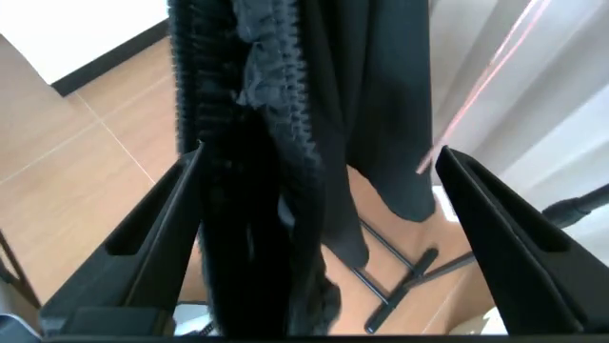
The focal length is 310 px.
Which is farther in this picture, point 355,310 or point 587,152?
point 355,310

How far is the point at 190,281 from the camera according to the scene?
1164mm

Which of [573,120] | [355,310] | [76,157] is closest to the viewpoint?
[573,120]

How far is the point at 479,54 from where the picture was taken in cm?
77.7

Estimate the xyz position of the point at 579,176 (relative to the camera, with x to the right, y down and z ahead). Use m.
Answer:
(0.741, 0.009, 0.821)

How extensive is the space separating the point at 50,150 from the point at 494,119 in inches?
69.60

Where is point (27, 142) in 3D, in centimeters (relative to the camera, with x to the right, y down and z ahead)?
(-126.3, -14.1, 139.2)

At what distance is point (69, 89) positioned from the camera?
4.856 ft

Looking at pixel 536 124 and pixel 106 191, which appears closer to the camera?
pixel 536 124

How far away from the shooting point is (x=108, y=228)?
1228 millimetres

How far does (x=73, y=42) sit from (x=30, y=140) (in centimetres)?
49.0

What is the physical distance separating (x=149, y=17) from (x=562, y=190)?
1836 mm

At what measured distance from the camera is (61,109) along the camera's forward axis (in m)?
1.484

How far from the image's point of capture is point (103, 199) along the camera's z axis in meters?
1.285

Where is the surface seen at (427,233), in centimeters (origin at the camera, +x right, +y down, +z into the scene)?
(50.4, 24.6, 125.4)

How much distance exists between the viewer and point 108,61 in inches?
60.27

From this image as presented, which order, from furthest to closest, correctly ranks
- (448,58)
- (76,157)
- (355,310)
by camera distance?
(76,157)
(355,310)
(448,58)

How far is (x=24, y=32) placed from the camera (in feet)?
3.937

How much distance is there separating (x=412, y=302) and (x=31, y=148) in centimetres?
175.2

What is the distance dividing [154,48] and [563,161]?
1.871 meters

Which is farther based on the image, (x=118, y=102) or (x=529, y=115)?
(x=118, y=102)

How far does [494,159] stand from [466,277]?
488 mm

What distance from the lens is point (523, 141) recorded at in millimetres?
843
